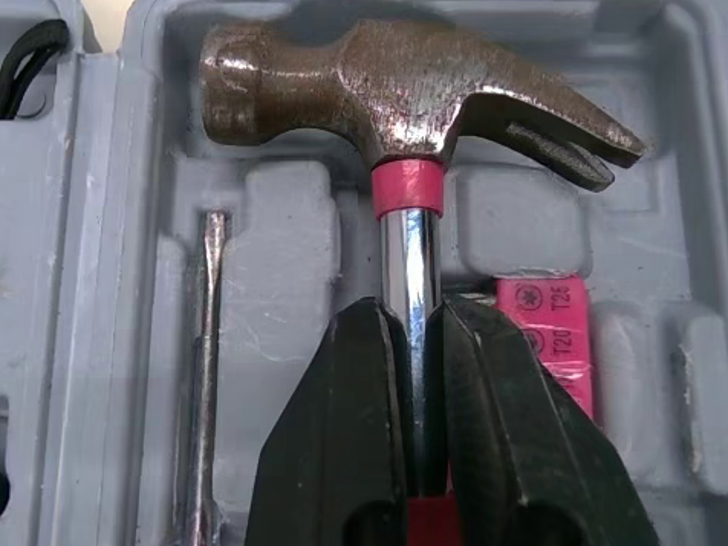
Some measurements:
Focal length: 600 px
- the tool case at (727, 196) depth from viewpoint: 0.111 m
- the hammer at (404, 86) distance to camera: 0.100 m
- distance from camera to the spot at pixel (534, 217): 0.110 m
